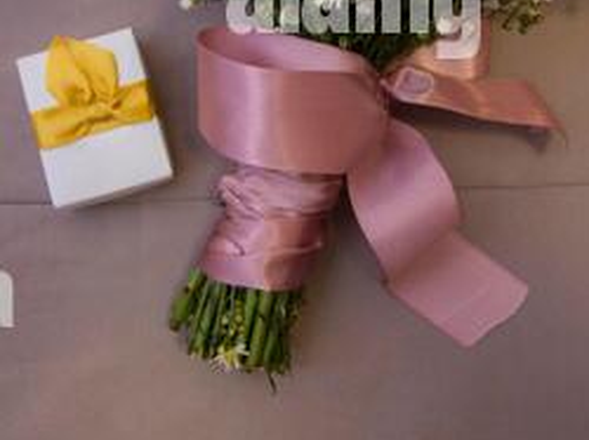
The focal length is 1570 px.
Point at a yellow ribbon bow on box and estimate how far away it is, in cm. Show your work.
Location: (88, 95)
Opposite edges: (34, 114), (147, 88)
Span in the image = √((147 − 34)² + (114 − 88)²) = 116 px
True span ≈ 4.9 cm
Depth = focal length × true span ÷ span in the image = 1570 × 4.9 ÷ 116 = 66.3 cm
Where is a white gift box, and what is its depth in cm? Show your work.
Location: (102, 149)
Opposite edges: (88, 41), (114, 198)
Span in the image = √((114 − 88)² + (198 − 41)²) = 159 px
True span ≈ 6.7 cm
Depth = focal length × true span ÷ span in the image = 1570 × 6.7 ÷ 159 = 66.2 cm
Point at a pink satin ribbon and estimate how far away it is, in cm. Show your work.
Location: (364, 147)
Opposite edges: (199, 76), (524, 288)
Span in the image = √((524 − 199)² + (288 − 76)²) = 388 px
True span ≈ 15.9 cm
Depth = focal length × true span ÷ span in the image = 1570 × 15.9 ÷ 388 = 64.3 cm
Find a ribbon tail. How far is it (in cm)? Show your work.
Location: (427, 241)
Opposite edges: (373, 151), (486, 332)
Span in the image = √((486 − 373)² + (332 − 151)²) = 213 px
True span ≈ 8.9 cm
Depth = focal length × true span ÷ span in the image = 1570 × 8.9 ÷ 213 = 65.6 cm
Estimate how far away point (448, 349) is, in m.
0.671
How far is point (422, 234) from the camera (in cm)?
64.9
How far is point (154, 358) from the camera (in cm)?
66.8
